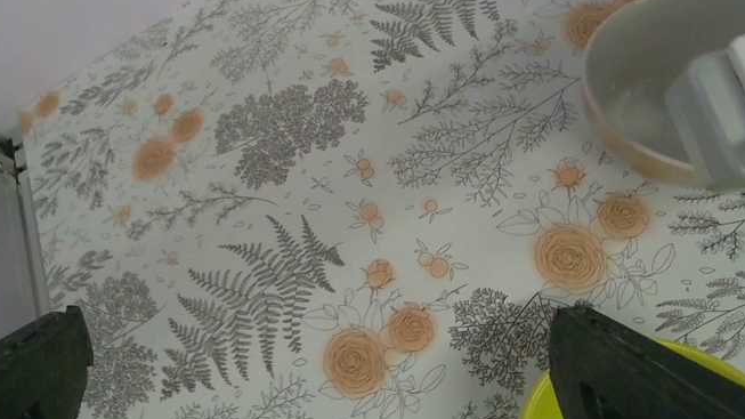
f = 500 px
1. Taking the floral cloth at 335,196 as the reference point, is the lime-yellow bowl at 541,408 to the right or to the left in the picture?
right
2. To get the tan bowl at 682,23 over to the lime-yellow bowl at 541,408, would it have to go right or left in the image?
left
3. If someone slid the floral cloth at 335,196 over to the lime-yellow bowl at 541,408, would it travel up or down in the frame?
down
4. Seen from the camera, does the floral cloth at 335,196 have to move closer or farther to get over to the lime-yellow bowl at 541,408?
closer
